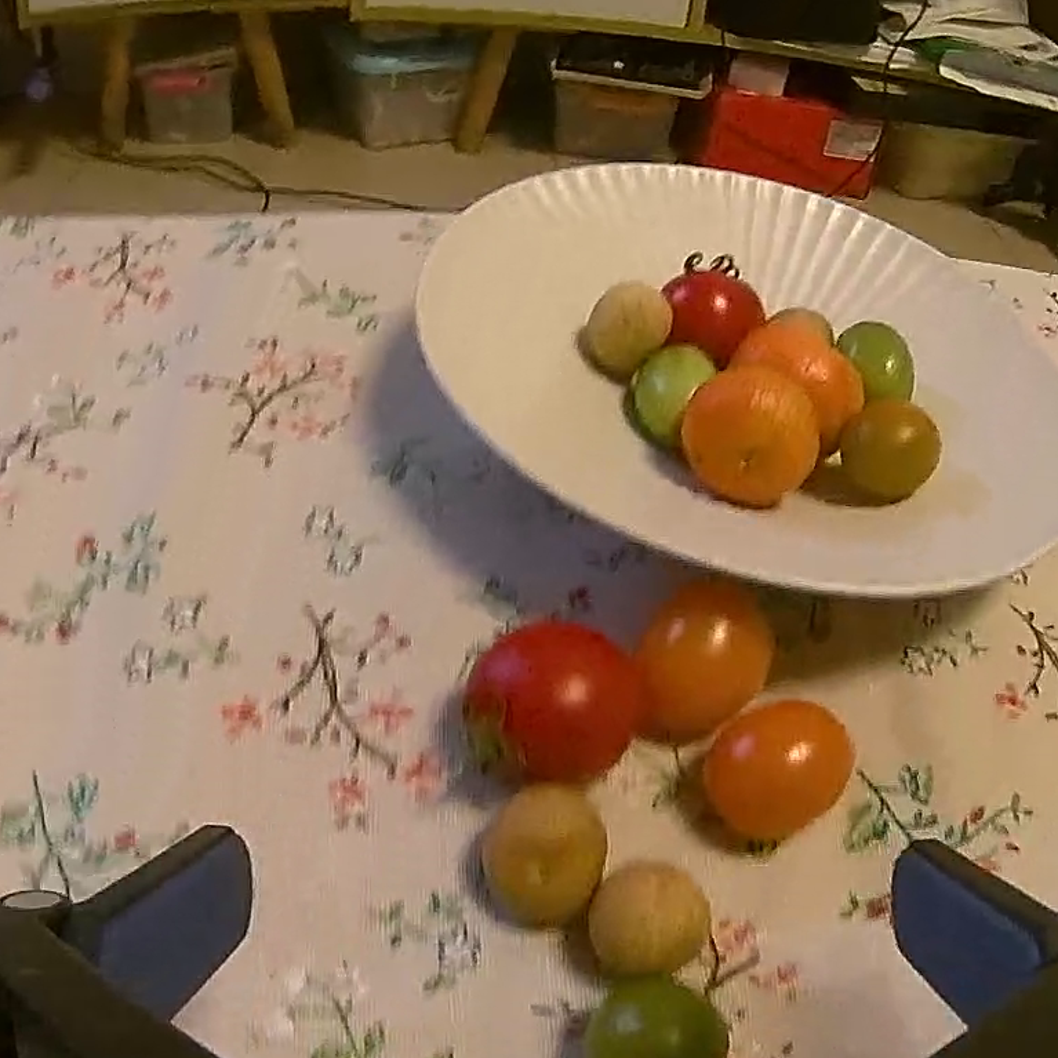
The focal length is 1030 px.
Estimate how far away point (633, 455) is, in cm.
28.5
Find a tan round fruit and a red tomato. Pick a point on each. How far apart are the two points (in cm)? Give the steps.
Tan round fruit: at (644, 917), depth: about 19.3 cm
Red tomato: at (552, 700), depth: about 21.4 cm
Difference across the image: about 4.5 cm
Depth difference = 21.4 - 19.3 = 2.1 cm
Distance = sqrt(difference across the image^2 + depth difference^2) = sqrt(4.5^2 + 2.1^2) = 5.0 cm
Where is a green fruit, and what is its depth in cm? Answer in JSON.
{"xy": [660, 1042], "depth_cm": 17.7}
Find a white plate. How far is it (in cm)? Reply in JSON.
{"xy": [515, 276], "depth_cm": 30.9}
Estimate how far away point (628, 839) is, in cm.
22.7
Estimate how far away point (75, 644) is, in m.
0.237
